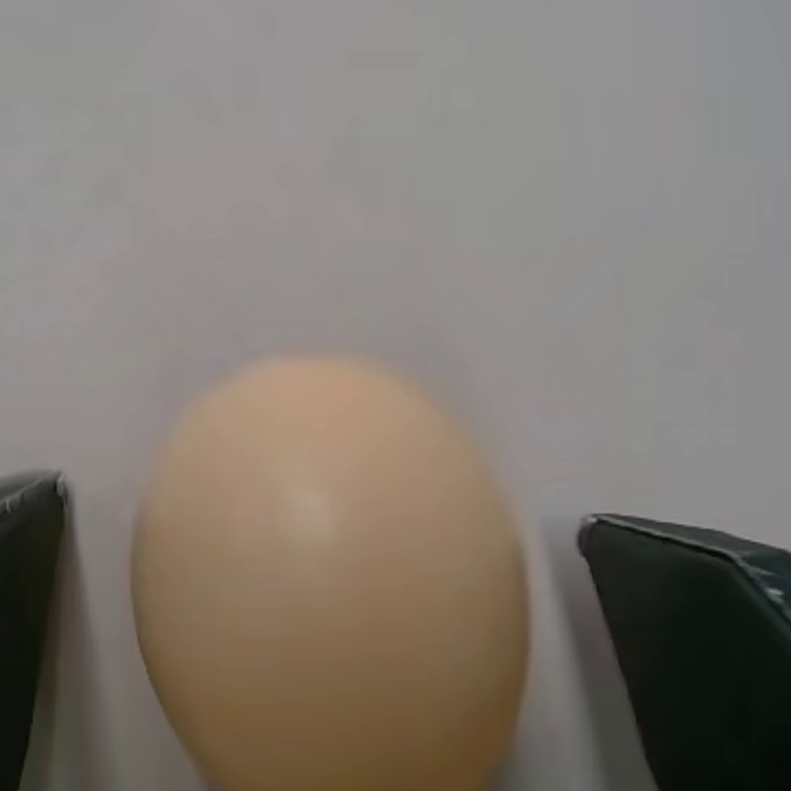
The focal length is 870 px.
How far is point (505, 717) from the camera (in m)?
0.081
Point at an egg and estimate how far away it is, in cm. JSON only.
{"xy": [333, 619], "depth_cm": 7.5}
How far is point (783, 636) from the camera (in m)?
0.066
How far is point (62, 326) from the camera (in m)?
0.111
